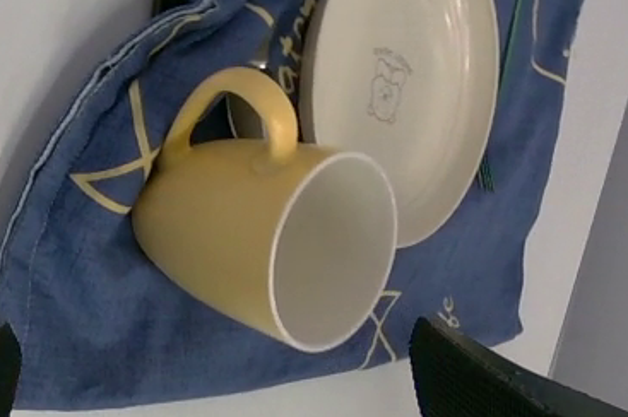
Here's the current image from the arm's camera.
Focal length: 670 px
end effector lateral offset to the dark blue cloth at (108, 332) (mm):
left by 49
measured depth of the yellow mug at (276, 228) (mm):
233
the yellow mug at (276, 228) left/right of gripper:
right
the dark blue cloth at (108, 332) camera depth (mm):
309
